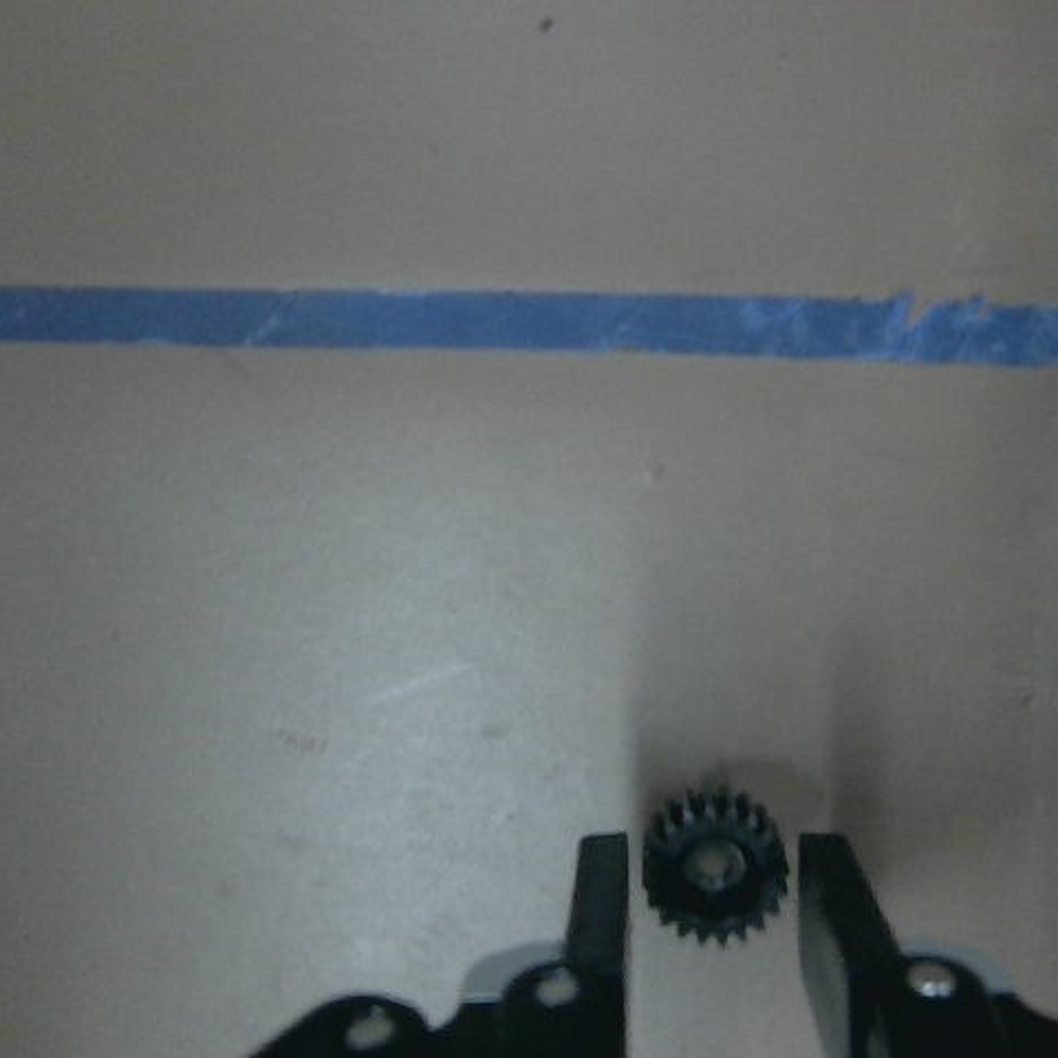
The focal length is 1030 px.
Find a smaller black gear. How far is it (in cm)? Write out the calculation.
Pixel: (713, 849)
Opposite edges: (716, 792), (716, 940)
Size in the image = 940 - 792 = 148 px
Actual size ≈ 2.3 cm
Depth = focal length · actual size / size in the image = 1030 · 2.3 / 148 = 16.0 cm
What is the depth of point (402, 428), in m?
0.177
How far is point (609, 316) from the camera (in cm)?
17.3
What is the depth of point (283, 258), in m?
0.180
